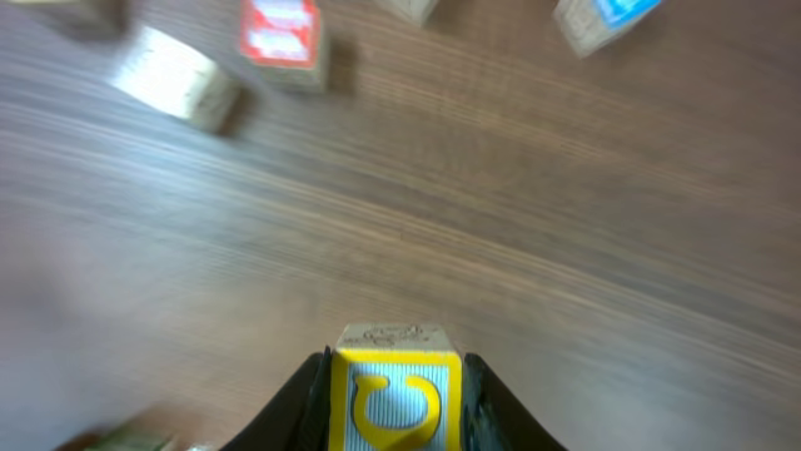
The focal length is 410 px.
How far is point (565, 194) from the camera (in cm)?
21.5
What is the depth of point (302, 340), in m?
0.211
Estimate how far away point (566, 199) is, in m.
0.215
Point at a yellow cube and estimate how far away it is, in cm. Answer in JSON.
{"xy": [396, 370], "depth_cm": 8.5}
